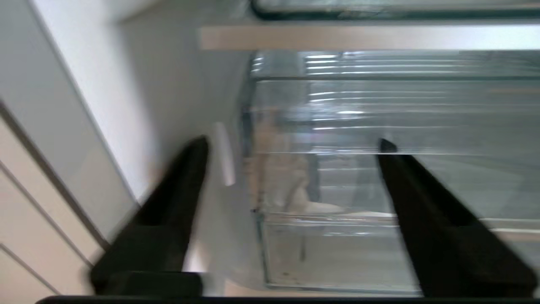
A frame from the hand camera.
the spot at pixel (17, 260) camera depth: 19.3 cm
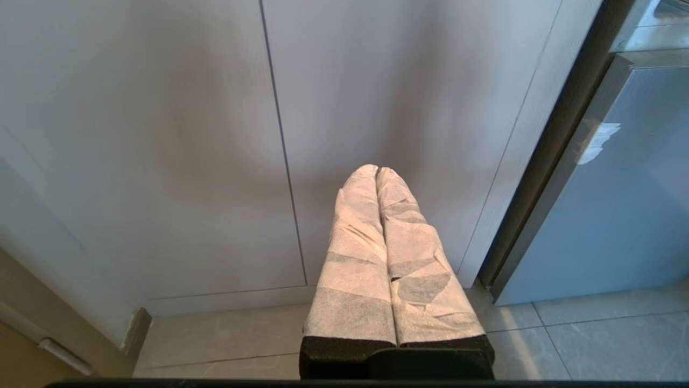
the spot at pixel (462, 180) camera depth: 78.7 cm
